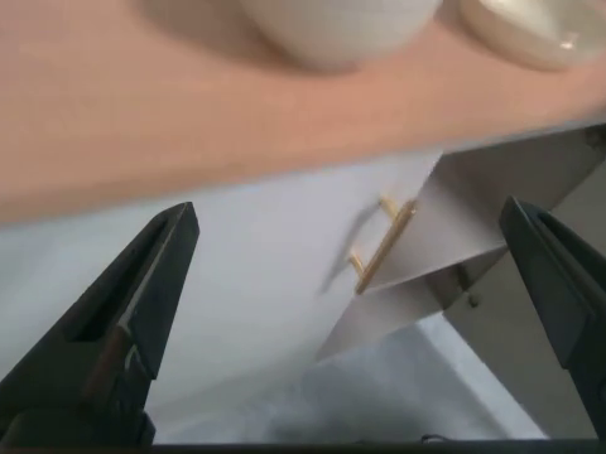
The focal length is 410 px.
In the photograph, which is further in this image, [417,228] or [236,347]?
[417,228]

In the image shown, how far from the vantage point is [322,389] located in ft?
2.884

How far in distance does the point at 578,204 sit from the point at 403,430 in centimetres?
58.4

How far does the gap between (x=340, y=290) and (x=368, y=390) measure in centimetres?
55.0

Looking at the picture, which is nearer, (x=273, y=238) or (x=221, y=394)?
(x=273, y=238)

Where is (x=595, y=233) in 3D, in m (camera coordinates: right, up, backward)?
(0.424, -0.010, -0.576)

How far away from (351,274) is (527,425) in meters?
0.822

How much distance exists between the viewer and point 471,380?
968 mm

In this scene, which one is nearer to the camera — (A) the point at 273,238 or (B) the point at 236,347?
(A) the point at 273,238

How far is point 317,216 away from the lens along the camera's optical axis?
29.0cm

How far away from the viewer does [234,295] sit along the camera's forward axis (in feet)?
1.131

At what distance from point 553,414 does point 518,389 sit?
73 millimetres

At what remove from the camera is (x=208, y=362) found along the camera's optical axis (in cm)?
47.1

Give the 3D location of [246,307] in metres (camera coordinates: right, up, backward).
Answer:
(-0.051, -0.073, -0.376)

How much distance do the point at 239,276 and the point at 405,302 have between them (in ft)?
2.094

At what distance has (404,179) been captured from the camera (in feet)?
0.985

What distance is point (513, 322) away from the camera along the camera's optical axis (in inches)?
29.75

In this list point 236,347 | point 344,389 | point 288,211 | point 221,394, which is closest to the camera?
point 288,211

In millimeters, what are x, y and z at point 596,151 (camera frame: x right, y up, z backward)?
(401, 103, -542)

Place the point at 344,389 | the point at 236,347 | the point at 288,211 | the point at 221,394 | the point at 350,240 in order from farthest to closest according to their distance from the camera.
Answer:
the point at 344,389 > the point at 221,394 > the point at 236,347 > the point at 350,240 > the point at 288,211

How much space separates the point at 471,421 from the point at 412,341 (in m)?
0.218

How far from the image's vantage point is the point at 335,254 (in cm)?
35.6

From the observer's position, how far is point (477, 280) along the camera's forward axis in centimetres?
79.1
